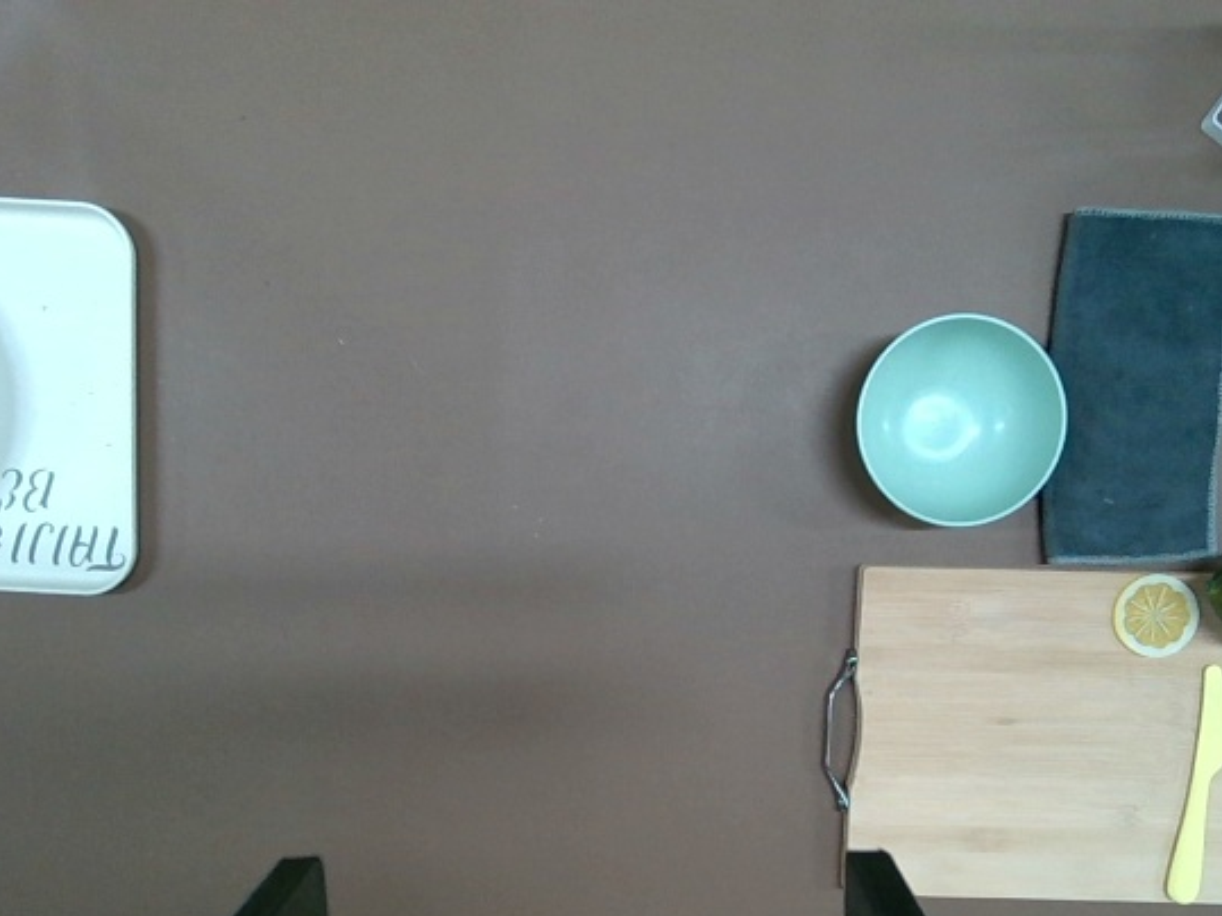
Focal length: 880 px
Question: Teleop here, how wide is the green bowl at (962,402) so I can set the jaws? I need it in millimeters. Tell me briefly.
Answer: The span of the green bowl at (962,402) from edge to edge is 131 millimeters.

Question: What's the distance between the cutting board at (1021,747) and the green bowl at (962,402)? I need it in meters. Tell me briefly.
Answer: Between the cutting board at (1021,747) and the green bowl at (962,402), the distance is 0.245 meters.

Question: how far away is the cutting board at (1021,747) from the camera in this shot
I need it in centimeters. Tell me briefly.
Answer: From the viewpoint of this photo, the cutting board at (1021,747) is 61.4 centimeters away.

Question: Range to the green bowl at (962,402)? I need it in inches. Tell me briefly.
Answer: The depth of the green bowl at (962,402) is 23.1 inches.

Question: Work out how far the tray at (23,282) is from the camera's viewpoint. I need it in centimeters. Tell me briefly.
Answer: The z-distance from the camera to the tray at (23,282) is 59.0 centimeters.

